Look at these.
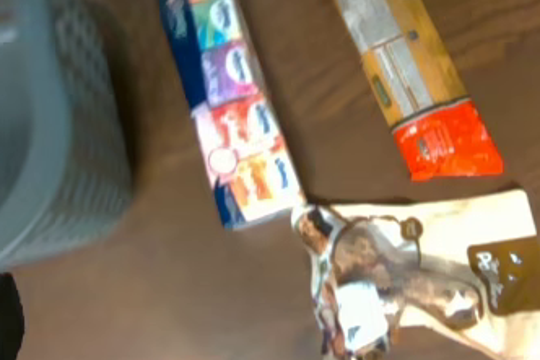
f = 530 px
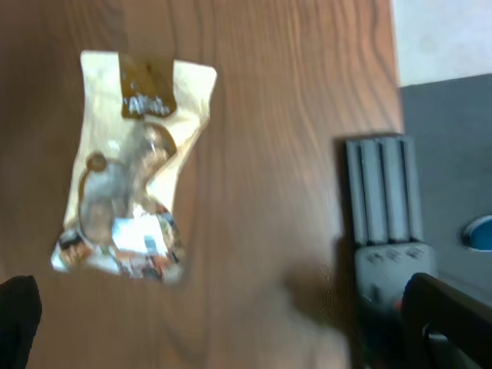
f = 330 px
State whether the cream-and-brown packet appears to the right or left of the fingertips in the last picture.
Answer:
left
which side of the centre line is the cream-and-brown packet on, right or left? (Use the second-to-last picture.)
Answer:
right
